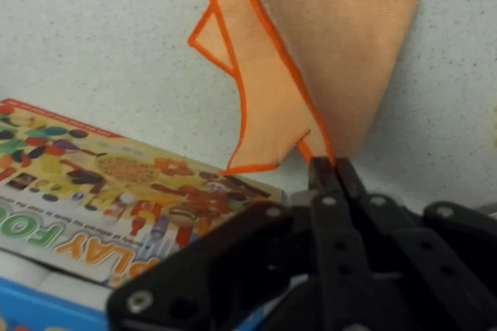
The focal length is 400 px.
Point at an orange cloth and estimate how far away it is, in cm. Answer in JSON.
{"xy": [301, 30], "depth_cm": 27.8}
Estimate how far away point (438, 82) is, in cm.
31.0
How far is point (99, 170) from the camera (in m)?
0.331
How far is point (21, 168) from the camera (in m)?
0.310
